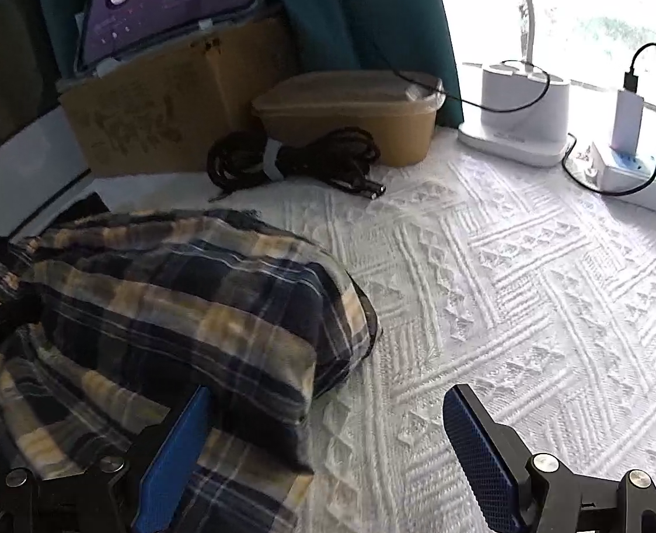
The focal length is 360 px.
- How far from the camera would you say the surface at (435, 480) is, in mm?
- 112 millimeters
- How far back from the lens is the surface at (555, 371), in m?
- 0.133 meters
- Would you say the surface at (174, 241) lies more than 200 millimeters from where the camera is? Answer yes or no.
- no
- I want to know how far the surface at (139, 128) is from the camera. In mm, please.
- 324 millimeters
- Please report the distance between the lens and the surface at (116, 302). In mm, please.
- 134 millimeters
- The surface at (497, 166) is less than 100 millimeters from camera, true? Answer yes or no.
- no
